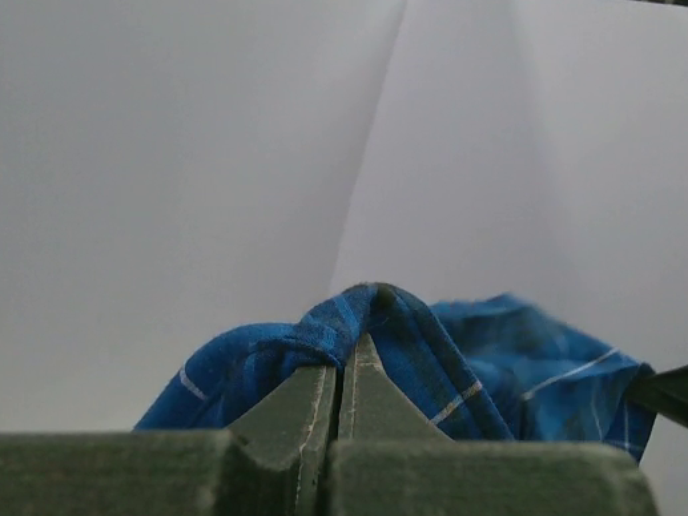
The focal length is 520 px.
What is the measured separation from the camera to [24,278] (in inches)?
21.73

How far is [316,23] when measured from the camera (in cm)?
82.3

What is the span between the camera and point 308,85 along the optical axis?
85.5cm

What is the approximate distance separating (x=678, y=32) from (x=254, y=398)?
934mm

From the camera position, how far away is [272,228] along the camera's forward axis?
891 millimetres

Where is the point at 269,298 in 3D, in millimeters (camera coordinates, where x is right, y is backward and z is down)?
(-134, -950, 74)

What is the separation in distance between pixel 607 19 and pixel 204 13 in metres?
0.63

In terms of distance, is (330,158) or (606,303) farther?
(330,158)

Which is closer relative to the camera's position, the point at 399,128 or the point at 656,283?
the point at 656,283

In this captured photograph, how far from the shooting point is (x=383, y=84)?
1043 millimetres

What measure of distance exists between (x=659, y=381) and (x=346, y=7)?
28.52 inches

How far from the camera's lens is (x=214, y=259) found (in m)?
0.79

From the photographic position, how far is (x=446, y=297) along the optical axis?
999mm

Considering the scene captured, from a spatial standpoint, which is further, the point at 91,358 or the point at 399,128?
the point at 399,128

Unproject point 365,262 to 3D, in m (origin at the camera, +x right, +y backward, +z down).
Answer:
(0.045, -1.084, 0.010)

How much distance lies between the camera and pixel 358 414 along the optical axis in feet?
0.28

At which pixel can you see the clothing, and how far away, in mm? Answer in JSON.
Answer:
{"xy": [378, 317], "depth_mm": 148}

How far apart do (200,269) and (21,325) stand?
25.3 centimetres
